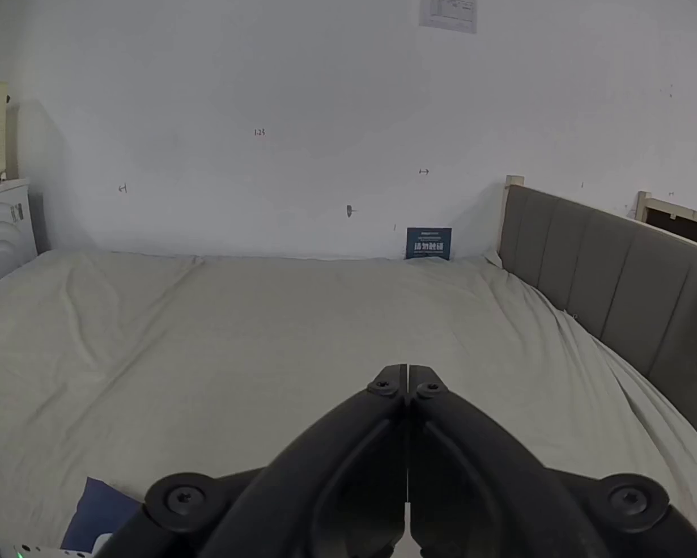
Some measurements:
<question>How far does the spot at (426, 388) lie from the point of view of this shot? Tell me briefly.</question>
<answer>9.4 centimetres from the camera.</answer>
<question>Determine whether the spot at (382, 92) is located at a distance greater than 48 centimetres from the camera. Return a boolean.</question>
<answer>true</answer>
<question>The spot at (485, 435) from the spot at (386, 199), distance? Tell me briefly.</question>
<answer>It comes to 114.0 centimetres.</answer>
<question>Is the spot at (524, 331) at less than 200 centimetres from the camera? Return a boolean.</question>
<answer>true</answer>
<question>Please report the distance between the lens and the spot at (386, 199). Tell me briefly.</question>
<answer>Roughly 115.5 centimetres from the viewpoint.</answer>
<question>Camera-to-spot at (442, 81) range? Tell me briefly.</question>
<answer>97.7 centimetres, roughly.</answer>
